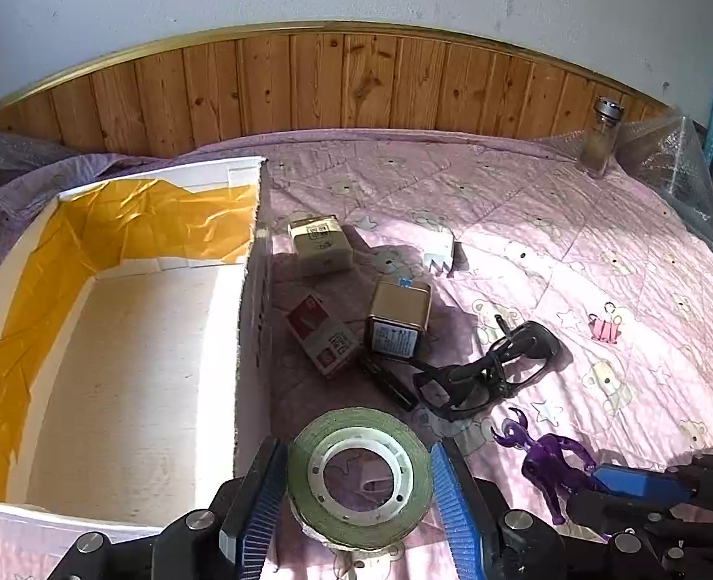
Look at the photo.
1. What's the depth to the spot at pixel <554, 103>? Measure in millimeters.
688mm
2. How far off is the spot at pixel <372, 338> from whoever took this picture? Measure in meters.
0.307m
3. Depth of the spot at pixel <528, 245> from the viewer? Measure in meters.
0.464m
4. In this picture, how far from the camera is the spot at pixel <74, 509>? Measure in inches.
7.7in
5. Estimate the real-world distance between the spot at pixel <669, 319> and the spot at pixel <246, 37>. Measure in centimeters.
76.9cm
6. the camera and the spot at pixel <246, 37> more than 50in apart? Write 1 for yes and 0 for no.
0
